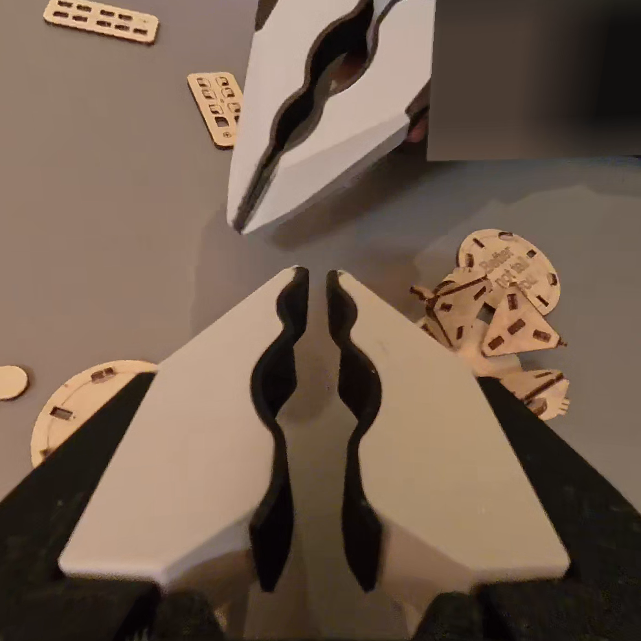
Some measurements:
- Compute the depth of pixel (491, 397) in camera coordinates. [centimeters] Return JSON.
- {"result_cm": 9.0}
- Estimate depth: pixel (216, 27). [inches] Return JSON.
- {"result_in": 12.0}
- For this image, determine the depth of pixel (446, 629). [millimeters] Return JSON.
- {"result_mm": 57}
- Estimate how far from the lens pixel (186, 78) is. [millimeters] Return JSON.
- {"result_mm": 274}
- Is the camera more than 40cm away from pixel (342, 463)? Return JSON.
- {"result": false}
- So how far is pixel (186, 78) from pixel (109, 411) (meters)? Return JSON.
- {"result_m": 0.237}
